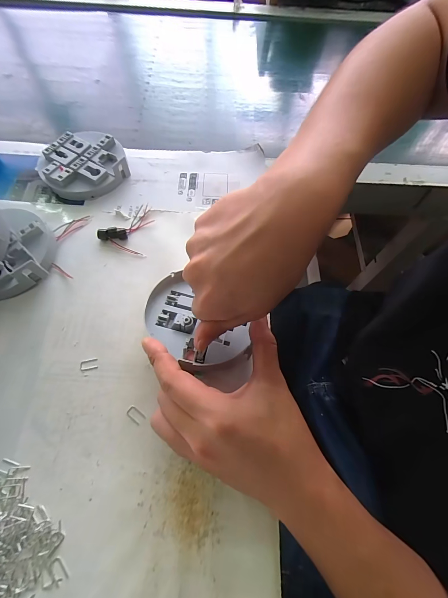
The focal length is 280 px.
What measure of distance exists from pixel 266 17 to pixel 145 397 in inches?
29.02

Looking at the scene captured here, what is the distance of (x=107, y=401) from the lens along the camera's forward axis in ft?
0.841

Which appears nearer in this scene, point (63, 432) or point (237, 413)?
point (237, 413)

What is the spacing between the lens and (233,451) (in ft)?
0.626

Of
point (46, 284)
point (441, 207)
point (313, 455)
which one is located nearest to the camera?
point (313, 455)

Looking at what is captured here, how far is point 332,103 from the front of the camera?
207 millimetres

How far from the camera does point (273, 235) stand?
0.605ft

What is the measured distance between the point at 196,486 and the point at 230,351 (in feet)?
0.368

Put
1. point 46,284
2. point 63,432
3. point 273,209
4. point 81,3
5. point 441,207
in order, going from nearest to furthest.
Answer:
point 273,209 < point 63,432 < point 46,284 < point 441,207 < point 81,3

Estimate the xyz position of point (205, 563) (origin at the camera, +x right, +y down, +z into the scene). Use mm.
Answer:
(-13, 197, 212)

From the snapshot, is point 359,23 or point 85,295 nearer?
point 85,295

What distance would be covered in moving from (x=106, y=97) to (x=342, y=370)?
1.773 feet

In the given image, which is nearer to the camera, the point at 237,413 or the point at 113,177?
the point at 237,413

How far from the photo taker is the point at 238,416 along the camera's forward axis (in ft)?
0.625

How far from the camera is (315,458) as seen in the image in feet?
0.679

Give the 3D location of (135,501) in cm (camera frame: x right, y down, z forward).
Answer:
(-7.1, 16.1, 22.6)

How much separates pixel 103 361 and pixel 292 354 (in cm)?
24.7

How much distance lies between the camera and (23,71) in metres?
0.471

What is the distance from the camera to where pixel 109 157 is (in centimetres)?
35.7

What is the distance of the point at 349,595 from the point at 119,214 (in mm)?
404

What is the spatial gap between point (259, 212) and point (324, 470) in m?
0.188

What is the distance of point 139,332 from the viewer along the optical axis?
0.928ft

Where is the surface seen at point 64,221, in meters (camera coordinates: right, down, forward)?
(-0.185, -0.090, 0.331)
